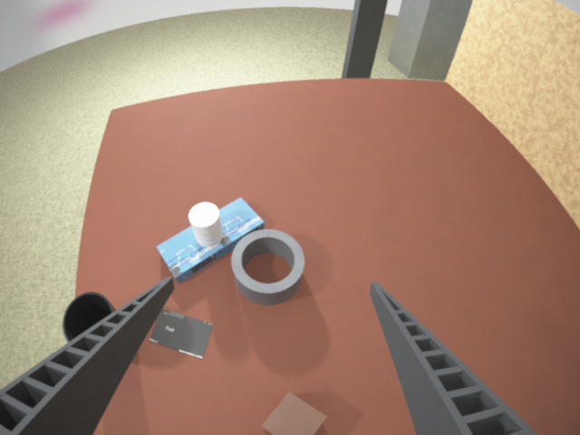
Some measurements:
Input: Could you figure out which of the cylinder seen at x=206, y=224 and the spot at pixel x=206, y=62 is farther away?
Output: The spot at pixel x=206, y=62
Input: Between the card seen at x=181, y=333 and the block seen at x=294, y=418, what's the distance in cm? No need to be exact.
Output: 20 centimeters
Input: Which one is less deep in the scene, the block seen at x=294, y=418 or the spot at pixel x=504, y=239?
Output: The block seen at x=294, y=418
Input: What's the camera depth reading for the card seen at x=181, y=333 in cm? No need to be exact.
Output: 39 centimeters
Input: What is the depth value of the box seen at x=199, y=256 in cm? No need to be exact.
Output: 44 centimeters
